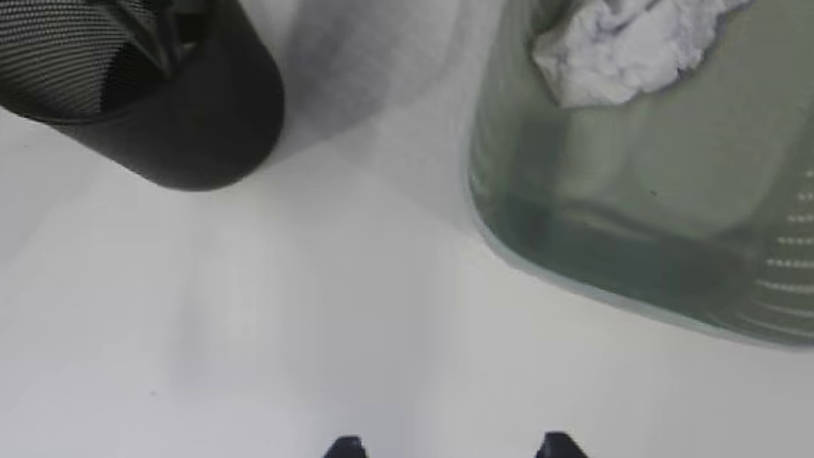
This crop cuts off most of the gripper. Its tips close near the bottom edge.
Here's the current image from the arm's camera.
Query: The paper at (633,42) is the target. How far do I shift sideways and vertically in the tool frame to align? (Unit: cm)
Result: right by 7.9 centimetres, up by 5.6 centimetres
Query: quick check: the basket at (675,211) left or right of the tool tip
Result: right
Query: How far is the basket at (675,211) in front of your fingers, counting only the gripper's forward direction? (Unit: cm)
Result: 19.7 centimetres
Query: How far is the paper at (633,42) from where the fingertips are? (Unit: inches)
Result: 8.7 inches
